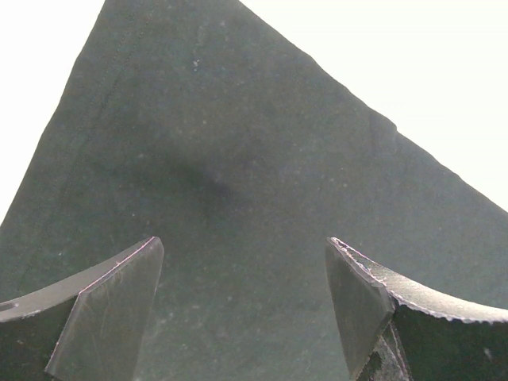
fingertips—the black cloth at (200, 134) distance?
7.5 cm
